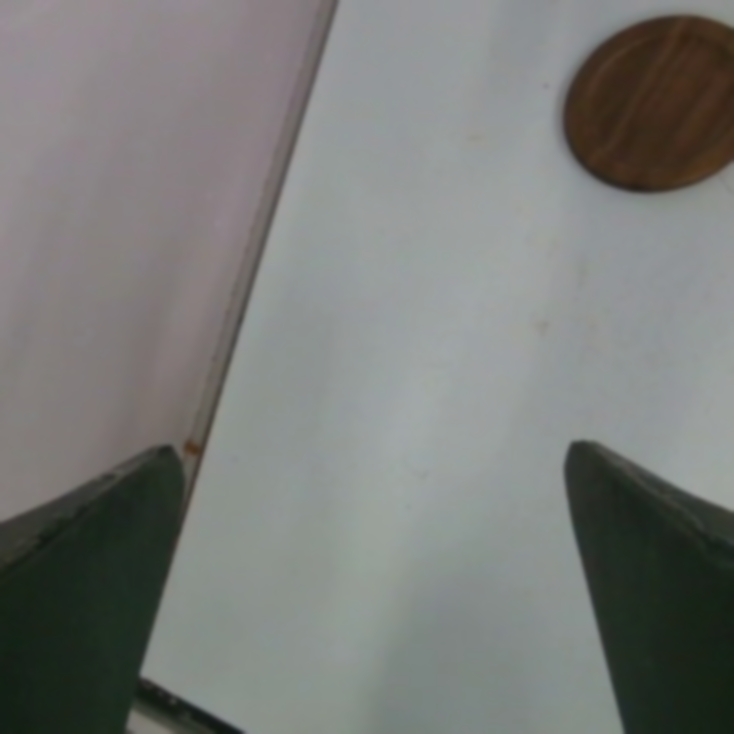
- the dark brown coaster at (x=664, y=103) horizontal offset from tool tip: right by 13.7 centimetres
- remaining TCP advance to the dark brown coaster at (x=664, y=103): 21.9 centimetres
